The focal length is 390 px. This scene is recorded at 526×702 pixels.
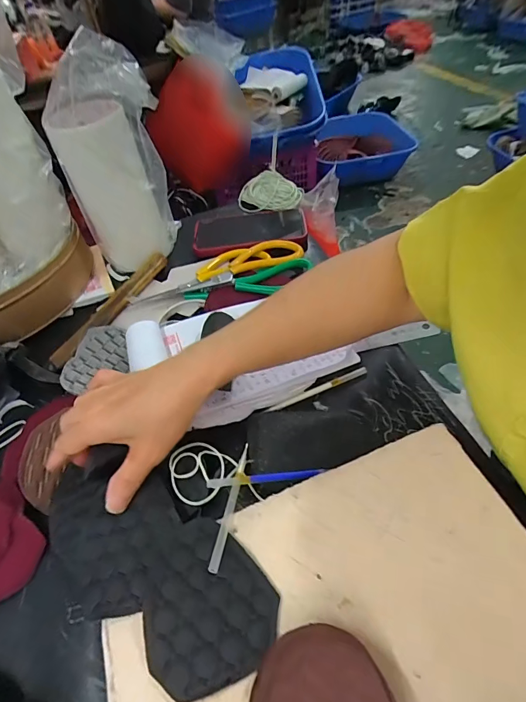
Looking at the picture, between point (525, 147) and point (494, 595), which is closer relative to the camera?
point (494, 595)

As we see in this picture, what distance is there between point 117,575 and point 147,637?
48mm

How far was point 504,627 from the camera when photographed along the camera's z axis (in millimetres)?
243

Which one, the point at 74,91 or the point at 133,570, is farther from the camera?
the point at 74,91

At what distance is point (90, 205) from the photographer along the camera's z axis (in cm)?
50.5

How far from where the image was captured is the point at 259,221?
24.70 inches

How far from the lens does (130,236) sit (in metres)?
0.552

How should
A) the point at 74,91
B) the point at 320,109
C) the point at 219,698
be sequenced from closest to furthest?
the point at 219,698 → the point at 74,91 → the point at 320,109

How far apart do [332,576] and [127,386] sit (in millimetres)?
202

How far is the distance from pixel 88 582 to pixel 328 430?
22.6 cm

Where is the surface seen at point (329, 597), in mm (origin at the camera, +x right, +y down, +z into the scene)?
(45, 168, 265)

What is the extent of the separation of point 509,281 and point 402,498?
6.79 inches

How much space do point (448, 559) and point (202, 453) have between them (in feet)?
0.676

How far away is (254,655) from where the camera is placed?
248 millimetres

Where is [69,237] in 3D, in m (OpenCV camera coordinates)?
(-0.257, -0.151, 0.519)

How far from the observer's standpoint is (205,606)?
26.4cm

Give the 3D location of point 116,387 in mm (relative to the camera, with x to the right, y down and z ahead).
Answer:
(-114, 28, 303)

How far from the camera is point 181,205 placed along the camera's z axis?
1.649 m

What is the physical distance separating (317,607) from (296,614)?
15 millimetres

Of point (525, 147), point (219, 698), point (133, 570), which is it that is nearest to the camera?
point (219, 698)

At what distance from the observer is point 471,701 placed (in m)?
0.226

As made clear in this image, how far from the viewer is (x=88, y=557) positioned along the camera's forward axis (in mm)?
299

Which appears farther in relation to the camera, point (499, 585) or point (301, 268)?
point (301, 268)
